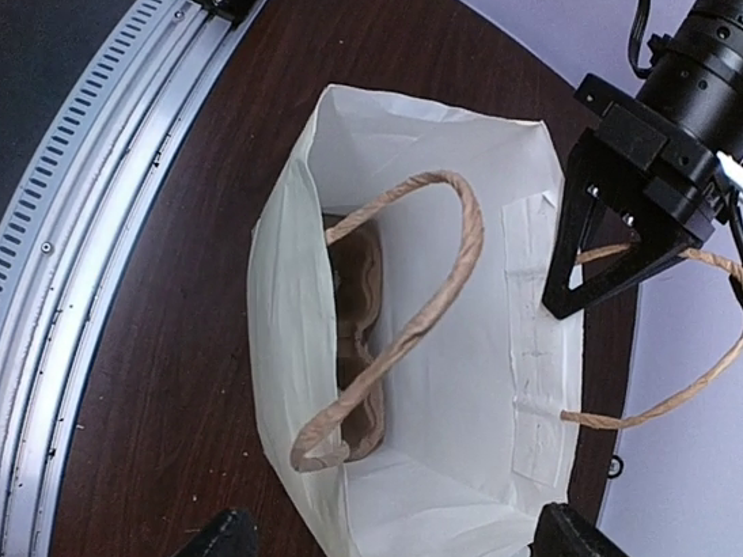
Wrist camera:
Relative to the end effector, the paper bag near <423, 516> falls on the right.
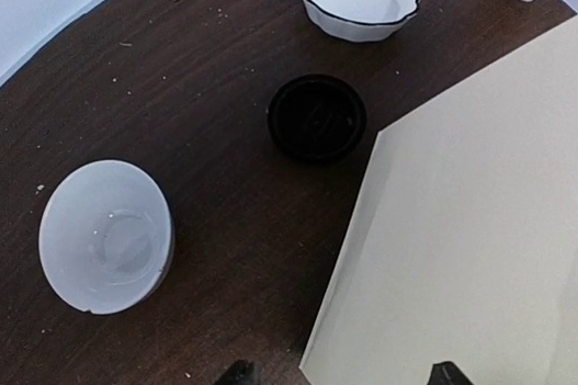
Relative to the end effector, the black lid near <315, 112> falls on the left.
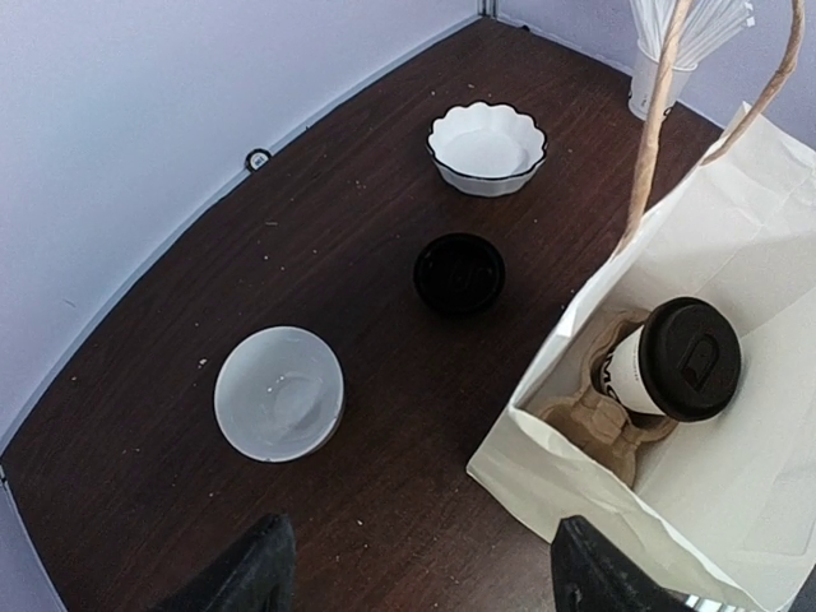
Relative to the end effector, the black lid near <460, 268> falls on the right.
